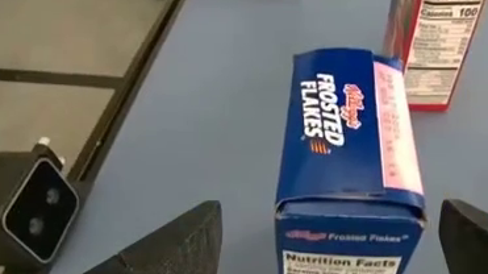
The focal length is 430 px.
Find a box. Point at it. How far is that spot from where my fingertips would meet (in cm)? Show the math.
Where the fingertips would meet: pixel (342, 227), depth ≈ 10.9 cm
Box: pixel (349, 204), depth ≈ 12.0 cm
Ahead = object depth − fingertip depth = 12.0 − 10.9 = 1.1 cm
Right of the fingertips ≈ 0.3 cm
Down from the fingertips ≈ -0.4 cm
Total distance = √(ahead² + right² + down²) = √(1.1² + 0.3² + (-0.4)²) = 1.2 cm
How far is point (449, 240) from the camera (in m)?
0.103
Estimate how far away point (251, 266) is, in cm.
24.0
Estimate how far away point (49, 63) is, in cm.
158.3
